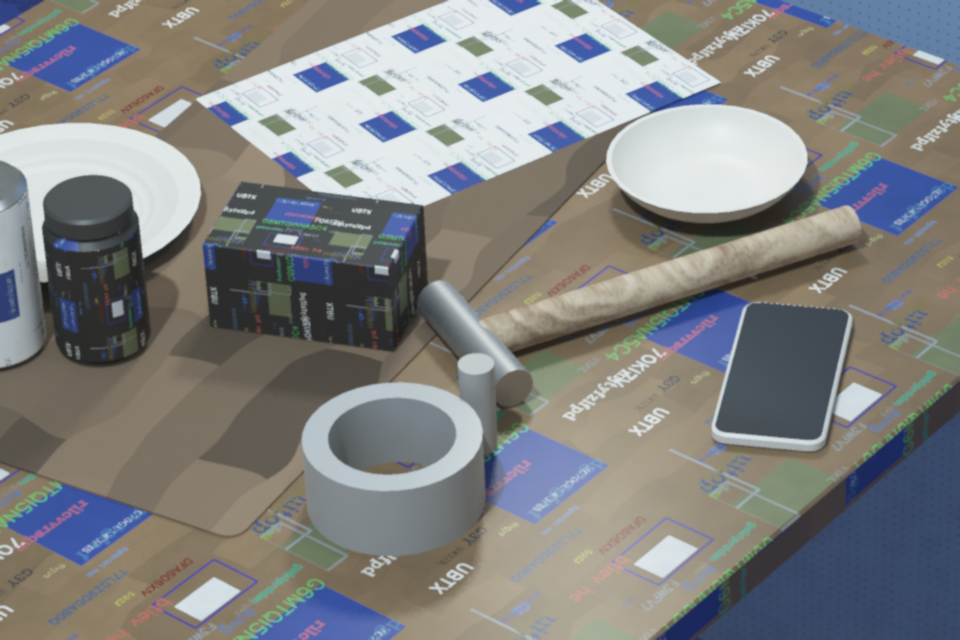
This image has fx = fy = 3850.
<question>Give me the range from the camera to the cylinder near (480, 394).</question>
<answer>2.30 m</answer>
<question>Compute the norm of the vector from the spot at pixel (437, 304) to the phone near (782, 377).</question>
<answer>0.22 m</answer>
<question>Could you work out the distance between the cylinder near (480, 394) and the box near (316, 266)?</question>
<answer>0.16 m</answer>
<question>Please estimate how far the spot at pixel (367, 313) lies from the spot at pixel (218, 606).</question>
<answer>0.26 m</answer>
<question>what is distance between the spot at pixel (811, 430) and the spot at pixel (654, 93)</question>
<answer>0.41 m</answer>
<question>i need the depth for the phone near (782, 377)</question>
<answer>2.37 m</answer>
